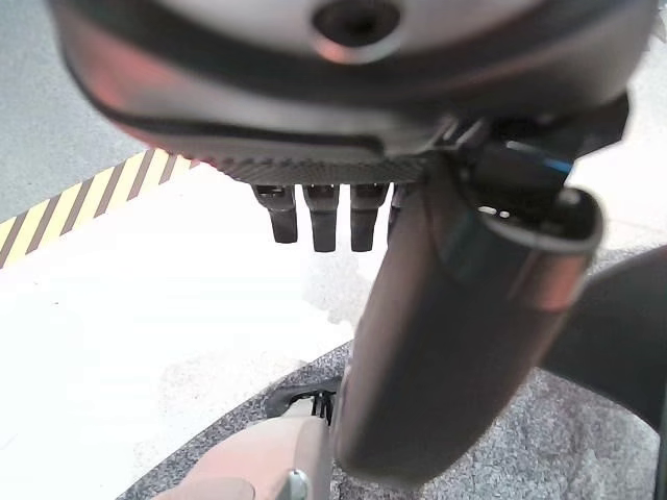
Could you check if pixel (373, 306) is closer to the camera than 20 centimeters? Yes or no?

Yes

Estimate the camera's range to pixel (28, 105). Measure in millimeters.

It's roughly 635 millimeters from the lens.

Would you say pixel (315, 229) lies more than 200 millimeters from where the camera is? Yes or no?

No

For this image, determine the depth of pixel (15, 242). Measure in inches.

22.7 inches or so.

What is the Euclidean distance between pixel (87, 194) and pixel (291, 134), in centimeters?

Somewhere around 74.2 centimeters.

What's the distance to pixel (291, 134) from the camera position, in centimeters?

6.0 centimeters, roughly.

